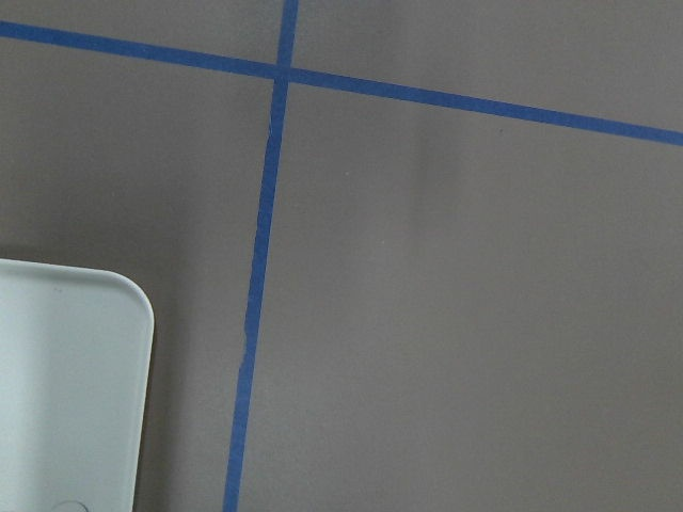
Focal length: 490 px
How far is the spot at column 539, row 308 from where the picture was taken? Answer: Approx. 14.7 in
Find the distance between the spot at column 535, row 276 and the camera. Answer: Approx. 14.6 in
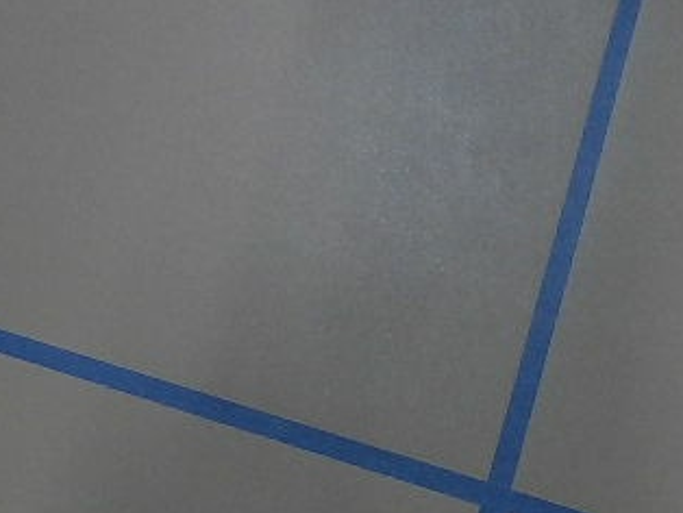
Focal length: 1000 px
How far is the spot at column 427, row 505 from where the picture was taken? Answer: Approx. 16.1 in
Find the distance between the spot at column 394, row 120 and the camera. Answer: Approx. 18.3 in
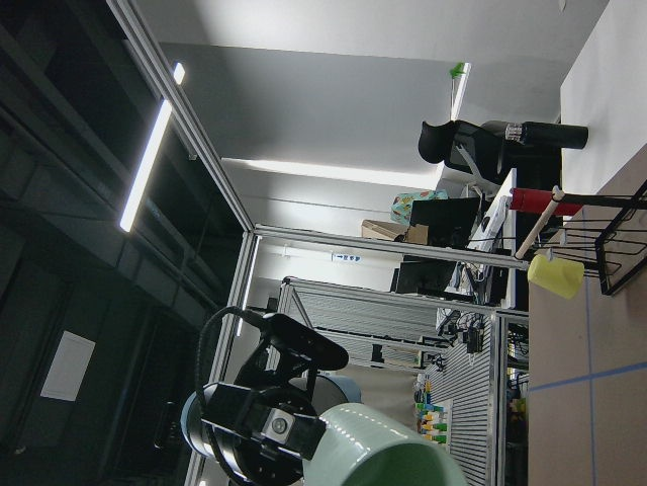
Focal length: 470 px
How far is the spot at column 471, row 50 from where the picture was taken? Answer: Approx. 125.2 in
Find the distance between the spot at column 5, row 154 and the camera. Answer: Approx. 103.6 in
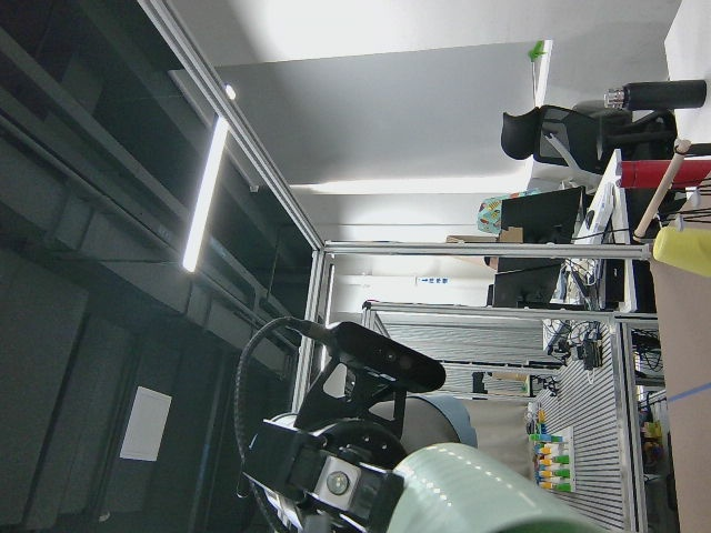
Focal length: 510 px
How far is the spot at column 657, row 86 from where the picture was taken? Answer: Approx. 52.3 in
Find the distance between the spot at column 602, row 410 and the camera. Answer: Approx. 76.1 in
